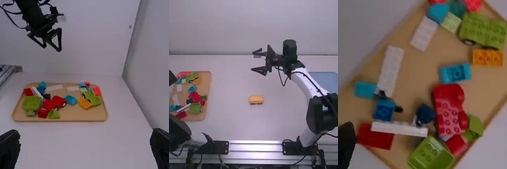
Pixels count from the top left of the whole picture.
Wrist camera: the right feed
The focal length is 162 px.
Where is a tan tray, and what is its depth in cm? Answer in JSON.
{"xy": [415, 64], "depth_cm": 32.6}
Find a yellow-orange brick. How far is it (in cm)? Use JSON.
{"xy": [487, 57], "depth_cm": 32.4}
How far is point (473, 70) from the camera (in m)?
0.341
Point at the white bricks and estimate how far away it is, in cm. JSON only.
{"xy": [389, 70], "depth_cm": 31.4}
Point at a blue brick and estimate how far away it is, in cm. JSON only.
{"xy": [455, 73], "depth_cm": 31.7}
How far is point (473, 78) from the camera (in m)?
0.341
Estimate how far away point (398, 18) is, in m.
0.329
